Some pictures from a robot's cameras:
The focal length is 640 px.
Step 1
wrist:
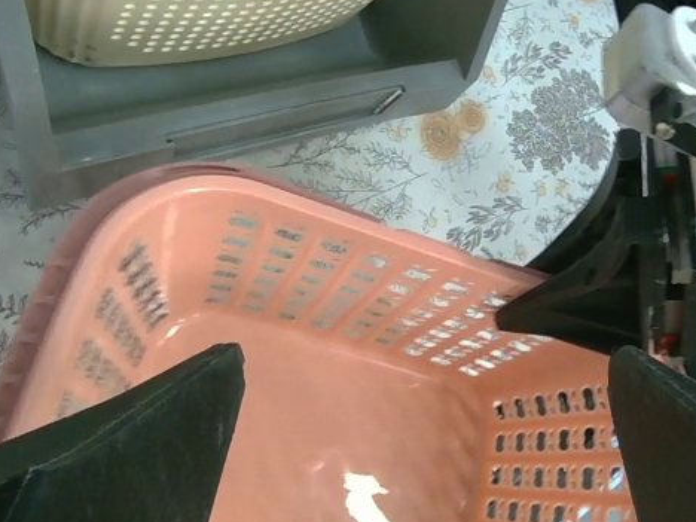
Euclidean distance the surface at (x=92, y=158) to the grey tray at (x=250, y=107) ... 0.089 meters.
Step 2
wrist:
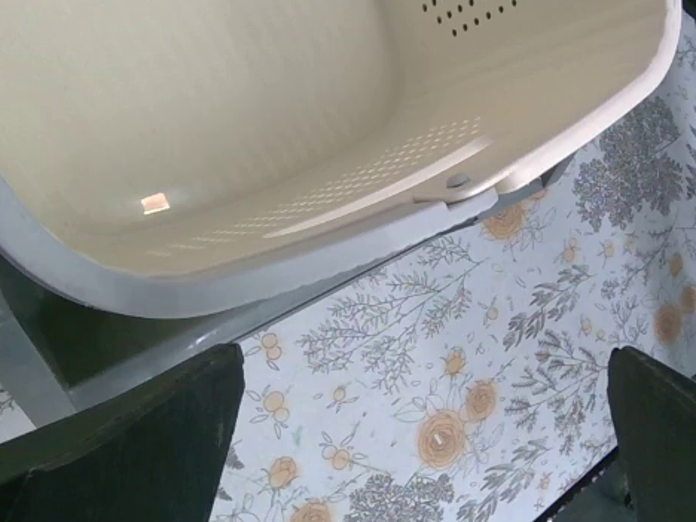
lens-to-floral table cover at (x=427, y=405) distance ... 0.439 meters.
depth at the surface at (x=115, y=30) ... 0.353 meters.
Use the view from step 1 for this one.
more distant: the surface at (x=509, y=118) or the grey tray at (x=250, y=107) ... The surface at (x=509, y=118).
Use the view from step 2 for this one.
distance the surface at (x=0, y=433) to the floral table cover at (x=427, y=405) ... 0.248 meters.
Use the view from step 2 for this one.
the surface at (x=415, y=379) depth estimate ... 0.435 meters.
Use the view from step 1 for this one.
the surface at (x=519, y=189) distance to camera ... 0.580 meters.
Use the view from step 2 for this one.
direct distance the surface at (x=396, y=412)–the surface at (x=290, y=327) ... 0.096 meters.
